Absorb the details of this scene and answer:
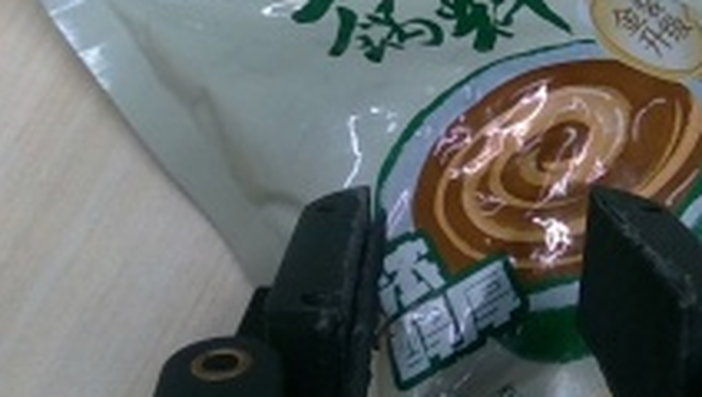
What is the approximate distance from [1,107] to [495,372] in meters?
0.111

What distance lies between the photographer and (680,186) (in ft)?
0.404

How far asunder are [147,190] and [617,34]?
97 millimetres

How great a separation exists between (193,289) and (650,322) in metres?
0.089

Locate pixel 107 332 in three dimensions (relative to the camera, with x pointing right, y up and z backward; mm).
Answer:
(-44, -24, -135)

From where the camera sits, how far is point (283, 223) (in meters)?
0.128

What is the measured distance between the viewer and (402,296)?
11.2 cm

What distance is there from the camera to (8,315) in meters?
0.137

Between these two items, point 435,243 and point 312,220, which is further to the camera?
point 435,243

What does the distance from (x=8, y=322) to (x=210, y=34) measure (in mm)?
65

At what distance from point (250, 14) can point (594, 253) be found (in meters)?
0.089

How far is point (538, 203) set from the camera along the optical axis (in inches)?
4.69

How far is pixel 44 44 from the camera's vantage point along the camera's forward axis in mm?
158

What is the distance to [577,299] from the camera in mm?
111

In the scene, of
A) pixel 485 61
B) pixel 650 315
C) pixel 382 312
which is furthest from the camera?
pixel 485 61

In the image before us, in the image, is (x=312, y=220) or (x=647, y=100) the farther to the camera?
(x=647, y=100)

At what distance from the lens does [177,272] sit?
138 mm

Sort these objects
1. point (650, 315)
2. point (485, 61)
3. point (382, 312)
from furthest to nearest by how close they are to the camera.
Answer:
point (485, 61) → point (382, 312) → point (650, 315)

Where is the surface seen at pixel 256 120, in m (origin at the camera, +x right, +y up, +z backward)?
(-0.017, 0.014, -0.132)

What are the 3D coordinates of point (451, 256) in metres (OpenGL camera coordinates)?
(0.016, -0.009, -0.115)

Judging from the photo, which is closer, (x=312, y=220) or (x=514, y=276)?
(x=312, y=220)

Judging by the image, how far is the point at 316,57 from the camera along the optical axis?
0.454 ft

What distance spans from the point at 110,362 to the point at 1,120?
0.056 meters
